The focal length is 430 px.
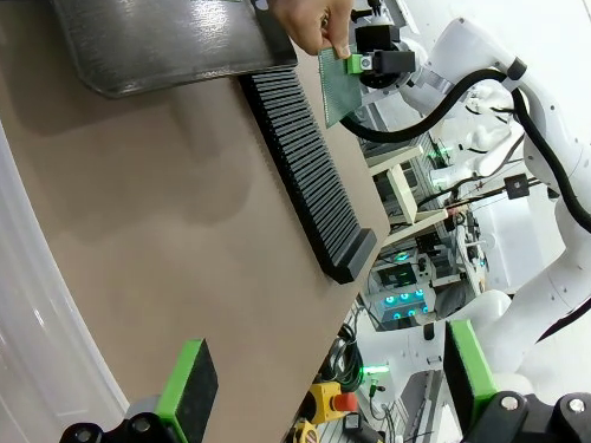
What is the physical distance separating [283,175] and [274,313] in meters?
0.23

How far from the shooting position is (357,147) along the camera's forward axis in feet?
3.47

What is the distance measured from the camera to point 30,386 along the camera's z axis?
26.9 centimetres

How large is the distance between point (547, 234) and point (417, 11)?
1986 millimetres

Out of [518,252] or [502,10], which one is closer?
[502,10]

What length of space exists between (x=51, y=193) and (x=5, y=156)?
0.466 feet

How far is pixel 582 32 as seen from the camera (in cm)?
246.5

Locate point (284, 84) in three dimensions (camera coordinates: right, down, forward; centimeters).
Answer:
(-2.2, -25.2, 76.2)

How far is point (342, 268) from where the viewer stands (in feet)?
2.36

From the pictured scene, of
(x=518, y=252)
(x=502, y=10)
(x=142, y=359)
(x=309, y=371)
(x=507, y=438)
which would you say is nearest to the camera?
(x=507, y=438)

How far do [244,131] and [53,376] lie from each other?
1.494 feet

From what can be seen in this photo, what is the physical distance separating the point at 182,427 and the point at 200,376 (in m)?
0.02

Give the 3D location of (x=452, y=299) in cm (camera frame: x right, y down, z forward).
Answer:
(110.4, 55.4, 286.1)

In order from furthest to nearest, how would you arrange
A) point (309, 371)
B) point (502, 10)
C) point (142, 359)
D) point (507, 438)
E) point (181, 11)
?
point (502, 10), point (309, 371), point (181, 11), point (142, 359), point (507, 438)

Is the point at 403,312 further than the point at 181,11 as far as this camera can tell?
Yes

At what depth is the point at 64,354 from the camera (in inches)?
9.83

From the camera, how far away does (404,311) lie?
272.4 cm

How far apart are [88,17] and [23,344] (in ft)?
0.89

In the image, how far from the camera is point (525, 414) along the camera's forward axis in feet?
0.28

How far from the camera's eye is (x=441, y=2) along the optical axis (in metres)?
2.77

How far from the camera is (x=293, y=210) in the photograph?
697 millimetres

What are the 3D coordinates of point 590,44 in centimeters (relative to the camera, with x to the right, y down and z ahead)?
(219.4, -133.4, 247.3)
